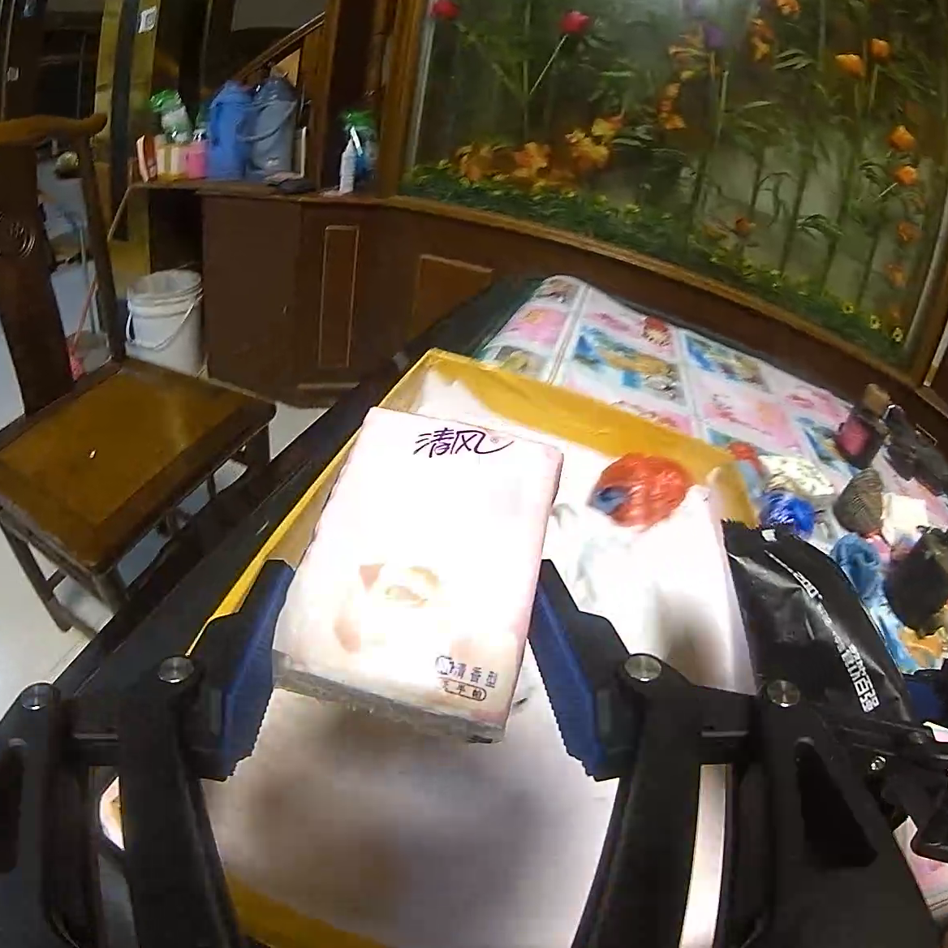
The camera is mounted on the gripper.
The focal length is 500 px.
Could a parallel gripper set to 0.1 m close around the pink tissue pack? yes
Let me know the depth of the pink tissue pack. about 0.098 m
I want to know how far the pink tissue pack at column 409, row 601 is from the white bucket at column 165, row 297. about 1.853 m
